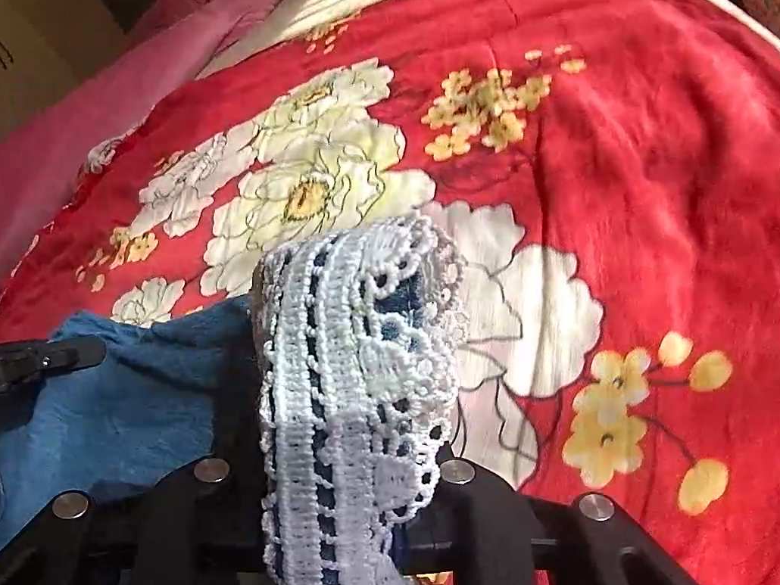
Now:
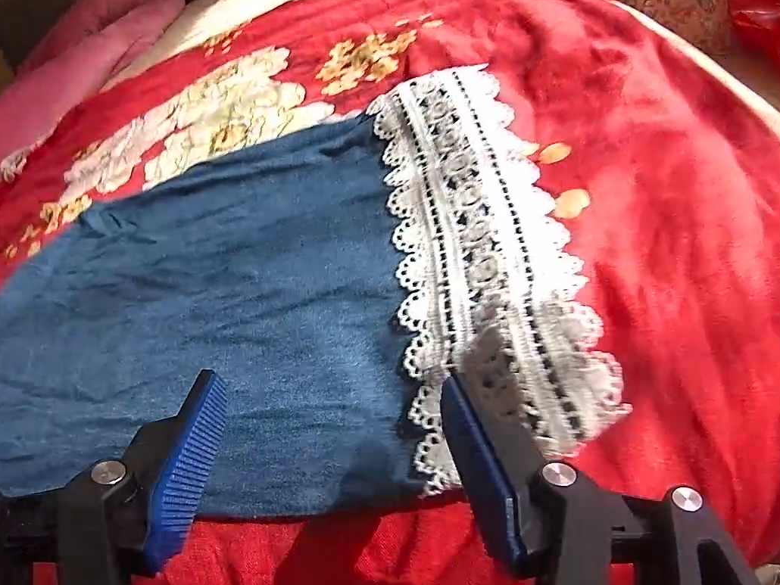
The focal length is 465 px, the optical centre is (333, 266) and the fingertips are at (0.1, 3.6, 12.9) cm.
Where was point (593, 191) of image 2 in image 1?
[742, 466]
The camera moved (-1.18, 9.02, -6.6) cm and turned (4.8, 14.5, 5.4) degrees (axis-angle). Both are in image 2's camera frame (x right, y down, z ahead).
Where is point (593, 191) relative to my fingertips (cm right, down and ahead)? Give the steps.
Same point in image 1: (742, 466)
Lens distortion: too large to triangulate
Estimated depth ≈ 17.8 cm
Right of the camera ≈ 11.3 cm
Down from the camera ≈ -3.2 cm
From the fingertips = (right, down, depth) - fingertips = (11.3, -3.2, 17.8) - (0.1, 3.6, 12.9) = (11.2, -6.8, 4.9) cm
If I closed now, would that point be between the fingertips? no
